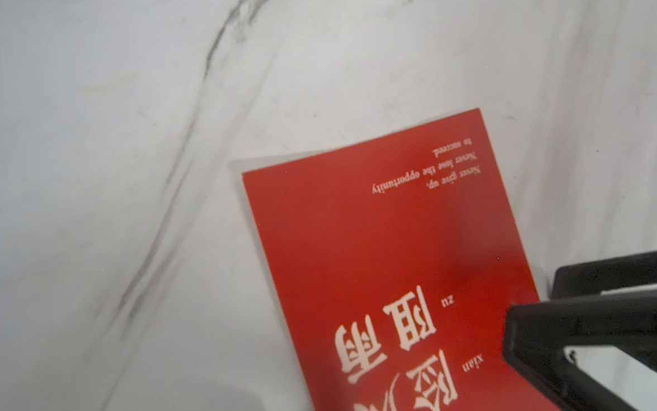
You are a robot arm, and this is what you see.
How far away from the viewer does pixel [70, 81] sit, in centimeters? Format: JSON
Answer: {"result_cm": 9.5}
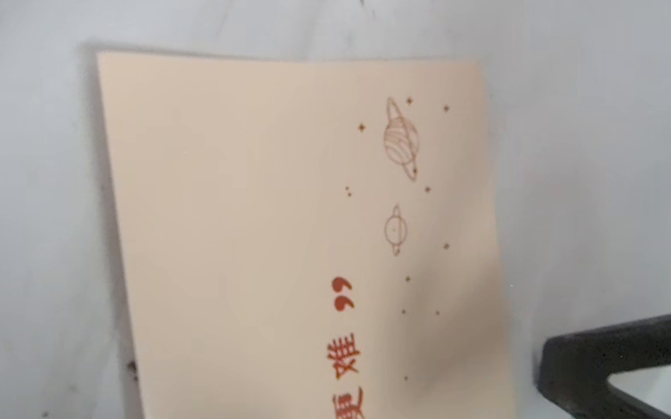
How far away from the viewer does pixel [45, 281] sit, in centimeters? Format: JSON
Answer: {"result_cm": 8.7}
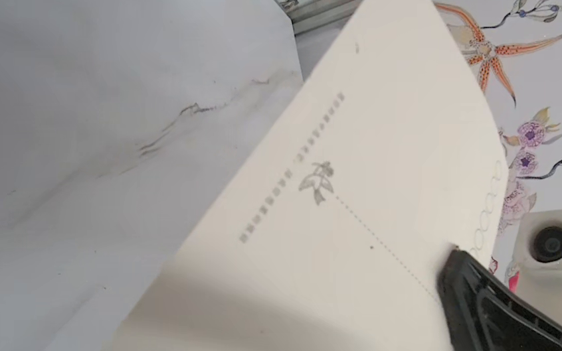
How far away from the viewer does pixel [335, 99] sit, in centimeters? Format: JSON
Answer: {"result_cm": 12.5}
